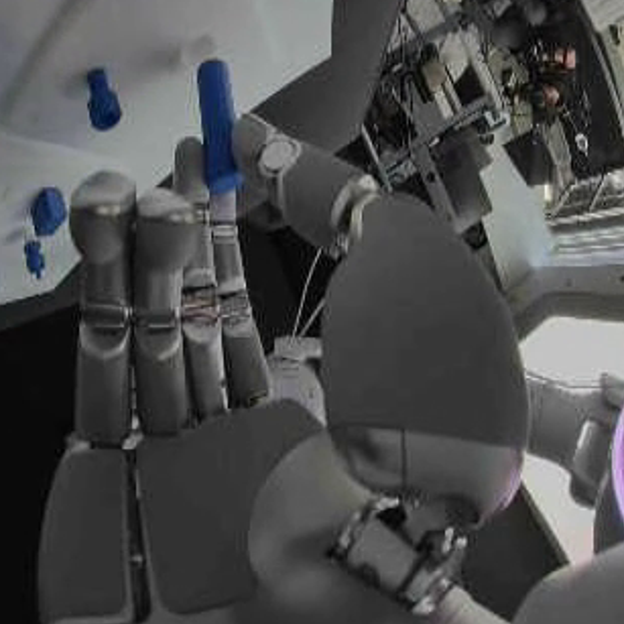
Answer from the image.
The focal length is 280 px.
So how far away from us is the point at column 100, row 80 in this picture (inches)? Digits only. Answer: 2.7
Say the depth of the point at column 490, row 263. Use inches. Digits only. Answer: 130.6
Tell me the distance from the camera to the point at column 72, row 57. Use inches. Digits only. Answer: 2.2
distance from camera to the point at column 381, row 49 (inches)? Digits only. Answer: 8.6
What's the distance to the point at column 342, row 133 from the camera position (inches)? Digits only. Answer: 17.5
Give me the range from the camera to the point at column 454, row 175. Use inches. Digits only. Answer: 44.5
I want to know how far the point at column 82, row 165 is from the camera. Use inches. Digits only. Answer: 4.5
